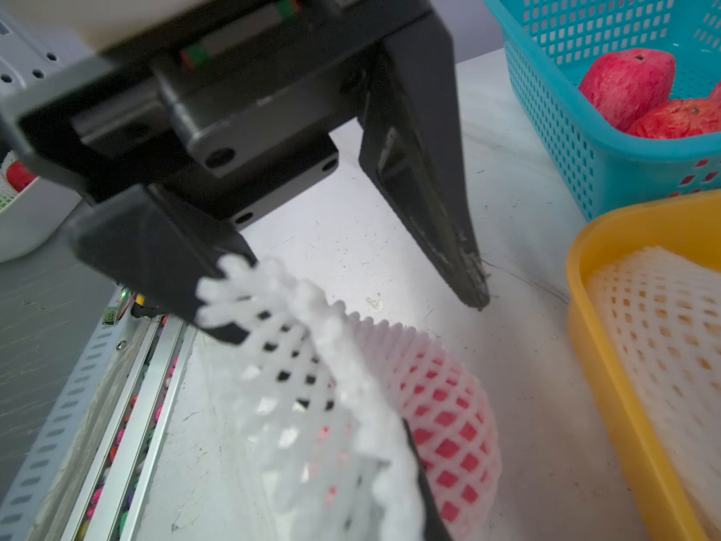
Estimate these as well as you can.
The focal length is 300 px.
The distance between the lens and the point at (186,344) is 0.302 m.
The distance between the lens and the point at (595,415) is 0.167 m.
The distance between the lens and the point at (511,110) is 0.367 m.
